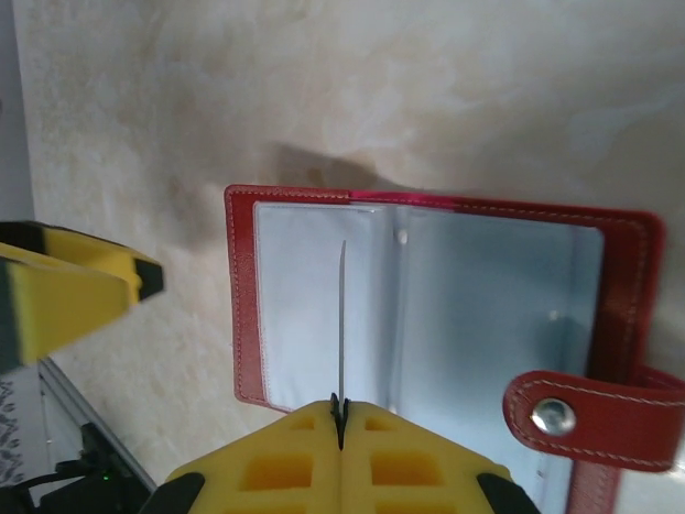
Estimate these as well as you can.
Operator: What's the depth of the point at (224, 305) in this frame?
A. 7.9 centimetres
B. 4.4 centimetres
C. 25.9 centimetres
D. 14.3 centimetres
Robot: C
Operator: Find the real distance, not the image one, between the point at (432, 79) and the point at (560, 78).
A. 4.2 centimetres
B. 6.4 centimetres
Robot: A
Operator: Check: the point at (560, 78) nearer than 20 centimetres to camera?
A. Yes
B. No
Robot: A
